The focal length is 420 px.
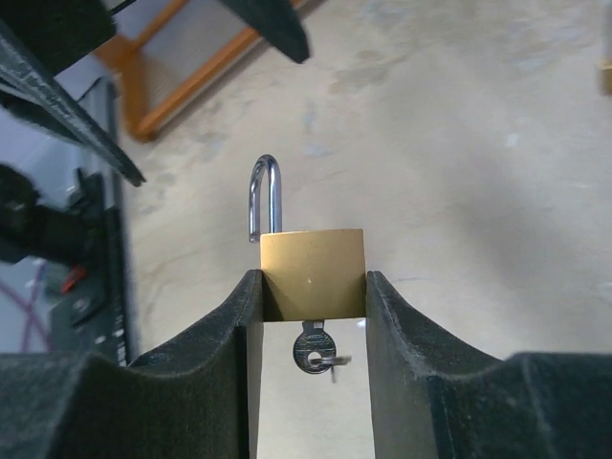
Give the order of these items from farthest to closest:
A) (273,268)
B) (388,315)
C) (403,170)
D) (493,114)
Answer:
1. (403,170)
2. (493,114)
3. (273,268)
4. (388,315)

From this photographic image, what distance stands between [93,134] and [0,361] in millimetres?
121

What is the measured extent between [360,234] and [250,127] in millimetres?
306

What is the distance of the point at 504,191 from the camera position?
0.258 m

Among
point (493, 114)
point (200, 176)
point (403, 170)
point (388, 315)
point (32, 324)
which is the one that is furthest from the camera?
point (32, 324)

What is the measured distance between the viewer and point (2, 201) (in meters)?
0.419

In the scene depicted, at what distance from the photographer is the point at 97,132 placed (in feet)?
0.459

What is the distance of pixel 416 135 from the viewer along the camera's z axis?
30.8cm

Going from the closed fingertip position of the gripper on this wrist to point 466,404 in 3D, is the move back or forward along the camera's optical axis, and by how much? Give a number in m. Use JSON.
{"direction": "back", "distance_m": 0.102}

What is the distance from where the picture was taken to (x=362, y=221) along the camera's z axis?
31.2cm

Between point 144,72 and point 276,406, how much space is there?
0.481m

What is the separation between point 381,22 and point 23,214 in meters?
0.399

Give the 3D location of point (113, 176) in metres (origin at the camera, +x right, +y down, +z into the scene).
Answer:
(-0.252, -0.069, 0.554)

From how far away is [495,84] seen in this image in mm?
284

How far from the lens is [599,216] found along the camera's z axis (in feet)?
0.734

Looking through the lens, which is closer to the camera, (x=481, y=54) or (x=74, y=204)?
(x=481, y=54)

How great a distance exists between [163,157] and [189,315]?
206 millimetres

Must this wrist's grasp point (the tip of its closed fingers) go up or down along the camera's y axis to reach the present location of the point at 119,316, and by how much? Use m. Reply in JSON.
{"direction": "down", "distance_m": 0.074}

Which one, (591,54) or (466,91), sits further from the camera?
(466,91)

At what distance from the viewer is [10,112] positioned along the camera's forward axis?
178 mm

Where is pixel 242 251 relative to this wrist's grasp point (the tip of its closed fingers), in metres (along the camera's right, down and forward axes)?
(-0.061, 0.003, 0.227)

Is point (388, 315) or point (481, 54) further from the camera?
point (481, 54)

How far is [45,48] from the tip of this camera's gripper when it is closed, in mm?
151

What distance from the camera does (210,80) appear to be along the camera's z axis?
478 mm

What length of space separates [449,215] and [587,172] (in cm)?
8.2

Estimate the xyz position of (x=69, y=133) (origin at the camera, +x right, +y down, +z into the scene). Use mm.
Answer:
(-94, -38, 168)

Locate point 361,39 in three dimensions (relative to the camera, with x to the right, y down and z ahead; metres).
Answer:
(0.050, -0.170, 0.372)
